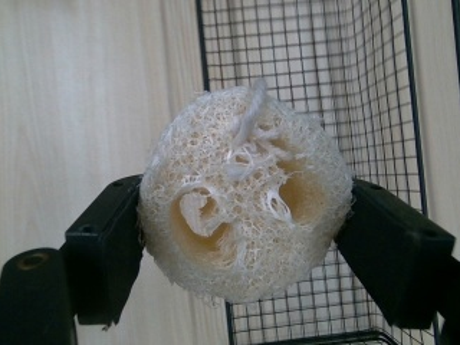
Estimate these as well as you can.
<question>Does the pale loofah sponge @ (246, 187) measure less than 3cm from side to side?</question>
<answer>No.</answer>
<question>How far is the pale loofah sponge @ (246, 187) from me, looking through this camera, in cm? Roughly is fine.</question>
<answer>Approximately 7cm.</answer>
